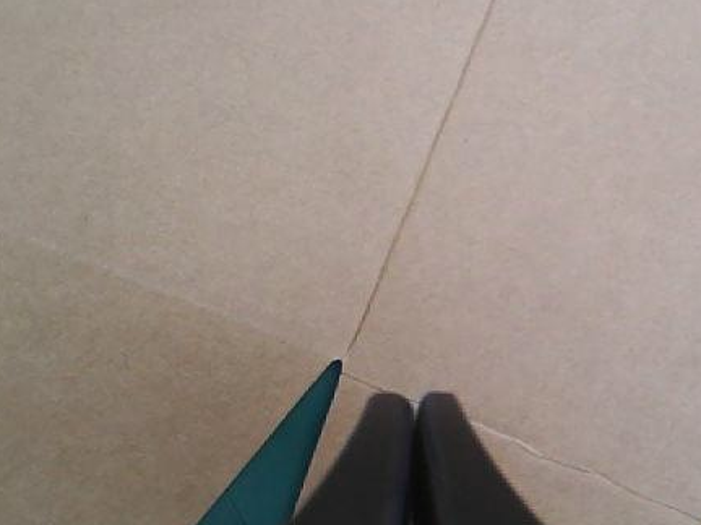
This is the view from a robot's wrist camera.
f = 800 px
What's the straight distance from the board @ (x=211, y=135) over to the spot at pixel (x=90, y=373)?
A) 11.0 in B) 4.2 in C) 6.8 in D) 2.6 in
D
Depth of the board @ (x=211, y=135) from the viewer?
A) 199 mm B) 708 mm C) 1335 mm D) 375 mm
A
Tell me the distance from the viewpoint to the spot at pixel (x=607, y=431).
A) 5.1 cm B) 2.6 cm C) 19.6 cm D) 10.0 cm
C
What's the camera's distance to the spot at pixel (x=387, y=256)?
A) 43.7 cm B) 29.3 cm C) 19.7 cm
C
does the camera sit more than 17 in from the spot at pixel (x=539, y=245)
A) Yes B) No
B
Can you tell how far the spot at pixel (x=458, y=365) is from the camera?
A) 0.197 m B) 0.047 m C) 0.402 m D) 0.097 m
A
